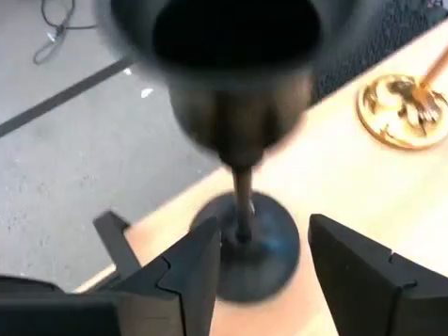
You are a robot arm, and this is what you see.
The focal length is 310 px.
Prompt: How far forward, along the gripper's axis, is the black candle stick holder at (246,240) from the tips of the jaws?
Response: About 4.8 cm

